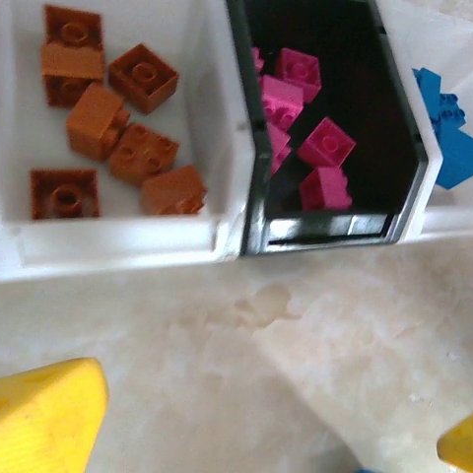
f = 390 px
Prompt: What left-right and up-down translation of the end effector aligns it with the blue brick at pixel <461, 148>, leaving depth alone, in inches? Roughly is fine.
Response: 5 to the right / 0 up

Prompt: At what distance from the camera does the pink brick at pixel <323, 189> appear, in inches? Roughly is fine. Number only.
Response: 10

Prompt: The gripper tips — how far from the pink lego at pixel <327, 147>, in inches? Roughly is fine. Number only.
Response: 9

